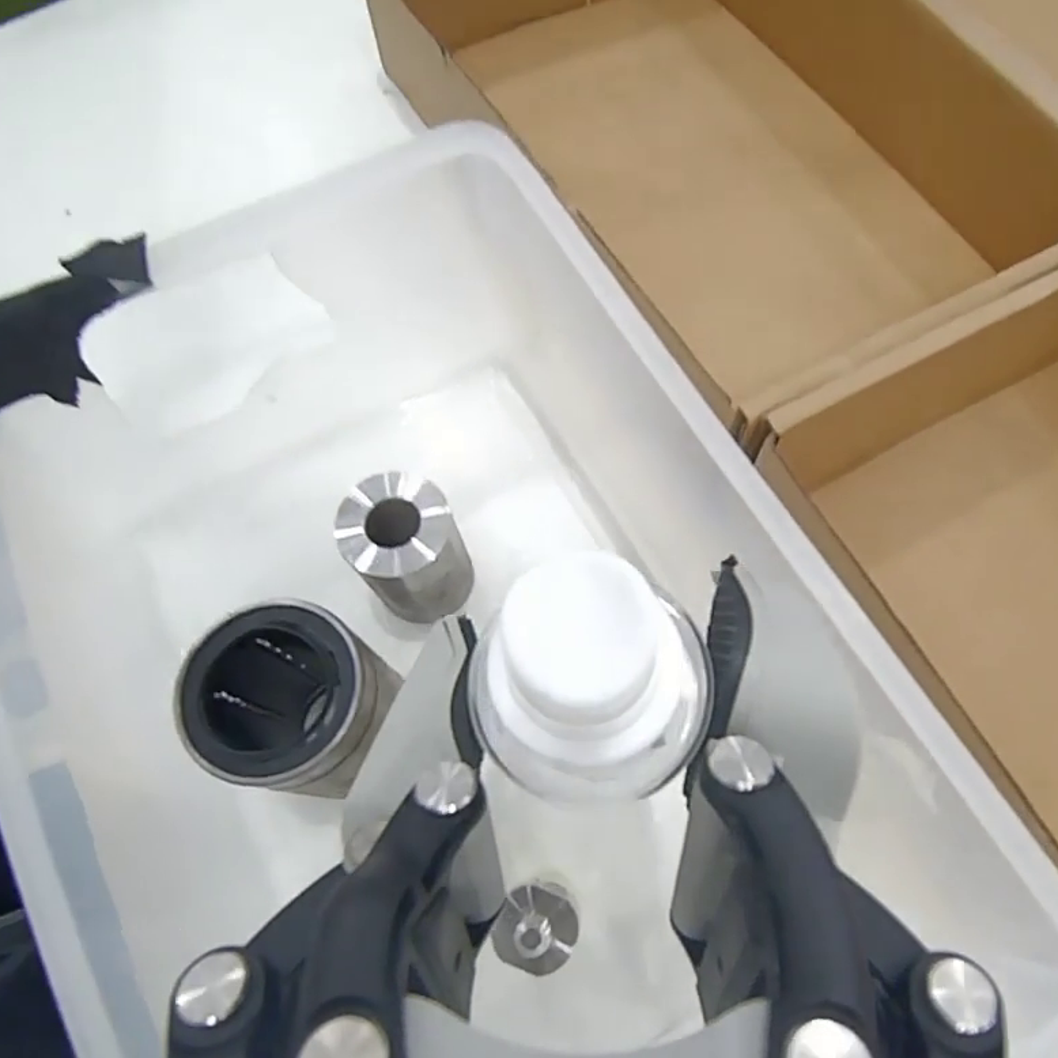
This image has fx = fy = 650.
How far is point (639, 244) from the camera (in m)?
0.308
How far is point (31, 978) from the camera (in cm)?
46.4
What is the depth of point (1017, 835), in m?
0.143
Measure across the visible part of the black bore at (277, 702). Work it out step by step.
Physical size ≈ 5.1 cm
Edge pixels: (237, 783), (324, 609)
Apparent size = √((324 - 237)² + (783 - 609)²) = 195 px
